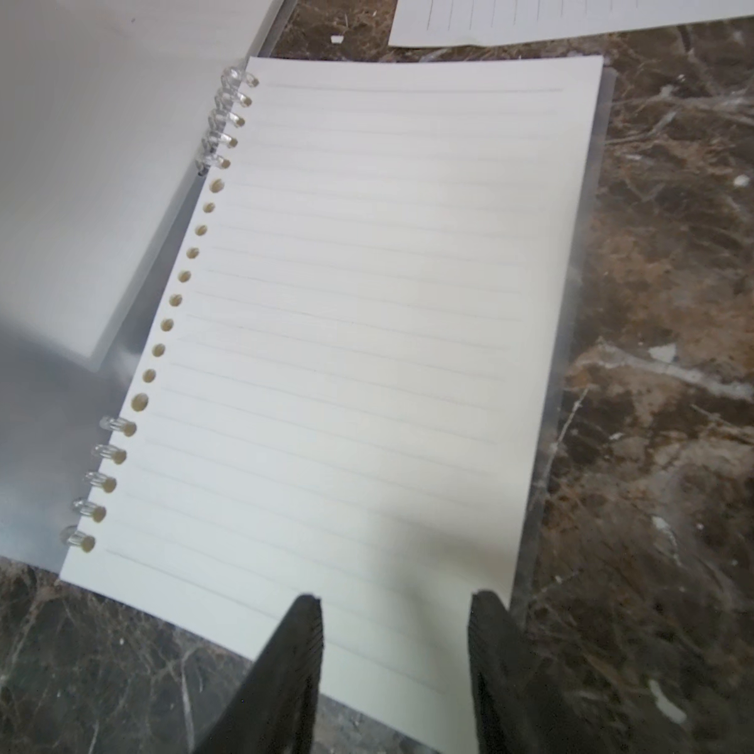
**Question:** Can you tell me how I should move the hand, sideways, vertically and forward or back, to get to the lined notebook at (x=336, y=396)? (Unit: centimetres)
**Answer:** 2.1 centimeters left, 1.8 centimeters up, 6.2 centimeters forward.

**Question:** Can you tell me how I should move the hand, sideways, vertically and forward or back, to get to the lined page at (x=479, y=27)? (Unit: centimetres)
**Answer:** 3.2 centimeters right, 12.9 centimeters up, 14.9 centimeters forward.

